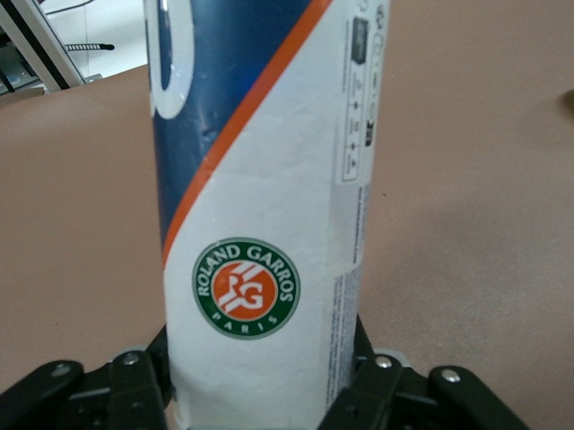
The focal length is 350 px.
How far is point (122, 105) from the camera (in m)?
0.427
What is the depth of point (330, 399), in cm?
11.0
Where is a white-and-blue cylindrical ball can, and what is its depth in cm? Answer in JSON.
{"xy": [260, 225], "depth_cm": 8.9}
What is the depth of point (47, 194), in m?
0.340
